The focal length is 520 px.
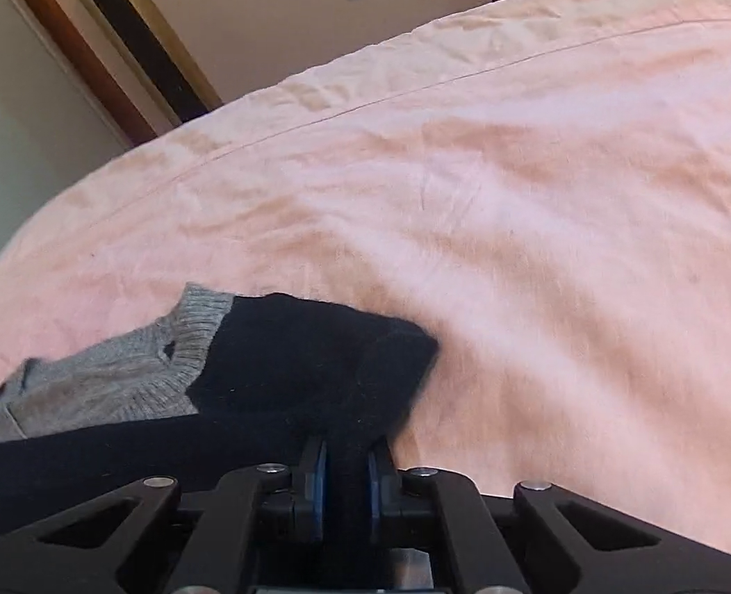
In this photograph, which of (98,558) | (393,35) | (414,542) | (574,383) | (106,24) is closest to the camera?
(98,558)

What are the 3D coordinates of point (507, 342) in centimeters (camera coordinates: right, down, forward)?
(4.7, 1.5, 16.7)

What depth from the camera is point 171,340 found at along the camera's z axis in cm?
26.3

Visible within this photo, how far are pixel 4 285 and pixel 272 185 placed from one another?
1.411 ft

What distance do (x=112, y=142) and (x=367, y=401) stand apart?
1.50m

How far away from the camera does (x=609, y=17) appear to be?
310 mm

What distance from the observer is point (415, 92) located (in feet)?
1.13

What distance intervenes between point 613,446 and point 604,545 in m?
0.06

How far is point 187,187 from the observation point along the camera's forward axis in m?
0.41

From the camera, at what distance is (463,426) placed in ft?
0.50

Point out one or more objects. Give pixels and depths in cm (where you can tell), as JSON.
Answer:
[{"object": "pink bed", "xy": [600, 224], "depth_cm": 18.4}, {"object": "navy sweater", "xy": [162, 428]}]

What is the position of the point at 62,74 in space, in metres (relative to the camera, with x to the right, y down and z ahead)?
(-0.862, -0.657, 1.204)

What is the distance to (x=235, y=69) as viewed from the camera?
1.26m

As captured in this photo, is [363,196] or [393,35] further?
[393,35]

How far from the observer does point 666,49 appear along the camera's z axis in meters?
0.25

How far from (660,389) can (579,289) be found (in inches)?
1.93

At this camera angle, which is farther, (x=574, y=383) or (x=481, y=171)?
(x=481, y=171)

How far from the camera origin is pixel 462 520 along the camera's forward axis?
0.08 metres
